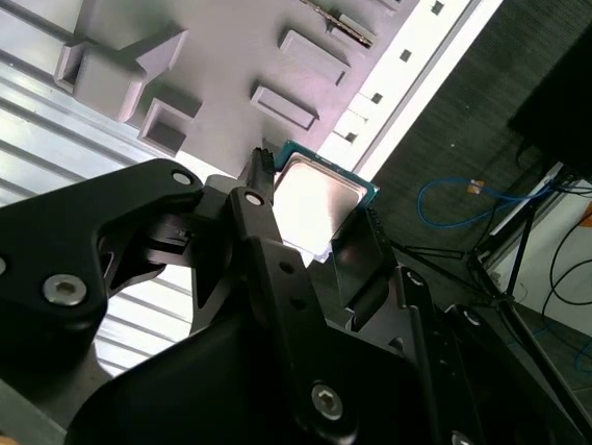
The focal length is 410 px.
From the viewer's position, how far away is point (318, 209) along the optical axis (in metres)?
0.148

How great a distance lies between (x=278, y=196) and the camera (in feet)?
0.470

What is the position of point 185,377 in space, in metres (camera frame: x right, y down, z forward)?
(-0.017, 0.024, 0.063)

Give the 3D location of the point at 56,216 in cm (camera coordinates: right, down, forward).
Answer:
(-4.5, -0.1, 7.5)

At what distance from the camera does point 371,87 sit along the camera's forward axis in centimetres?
35.0

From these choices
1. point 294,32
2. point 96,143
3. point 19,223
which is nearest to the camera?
point 19,223

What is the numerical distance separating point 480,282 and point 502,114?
50.7cm

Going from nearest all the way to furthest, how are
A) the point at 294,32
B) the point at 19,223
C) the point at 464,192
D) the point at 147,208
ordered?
the point at 19,223, the point at 147,208, the point at 294,32, the point at 464,192

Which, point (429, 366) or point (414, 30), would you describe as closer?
point (429, 366)

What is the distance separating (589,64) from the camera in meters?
1.084

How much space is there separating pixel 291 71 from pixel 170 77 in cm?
9.9

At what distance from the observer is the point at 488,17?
32.7cm

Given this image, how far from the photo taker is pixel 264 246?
9.0 cm

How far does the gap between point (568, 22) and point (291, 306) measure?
4.456 ft

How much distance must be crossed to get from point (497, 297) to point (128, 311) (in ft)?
3.314

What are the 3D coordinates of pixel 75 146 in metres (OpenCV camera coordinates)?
(-0.201, -0.069, 0.366)

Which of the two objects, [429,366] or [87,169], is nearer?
[429,366]

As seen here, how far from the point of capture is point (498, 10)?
108.0cm

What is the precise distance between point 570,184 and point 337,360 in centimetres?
135.4

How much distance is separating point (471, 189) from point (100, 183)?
4.640 feet

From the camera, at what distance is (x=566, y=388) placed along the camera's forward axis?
3.088 feet

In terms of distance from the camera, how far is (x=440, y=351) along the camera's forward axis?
0.090 meters

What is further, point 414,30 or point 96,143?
point 96,143
